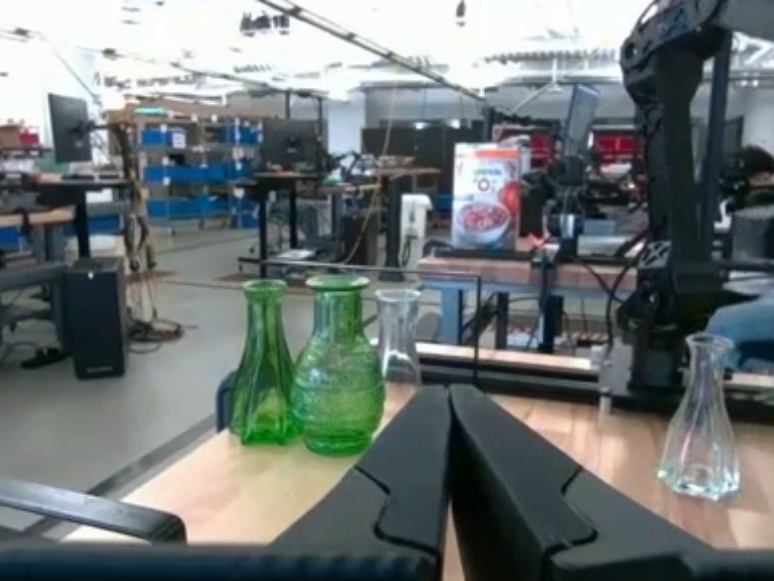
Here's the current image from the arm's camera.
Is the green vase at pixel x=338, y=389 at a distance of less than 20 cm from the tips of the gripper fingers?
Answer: no
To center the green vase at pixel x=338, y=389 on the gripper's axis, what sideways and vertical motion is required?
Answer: 5.4 cm to the left; 17.8 cm down
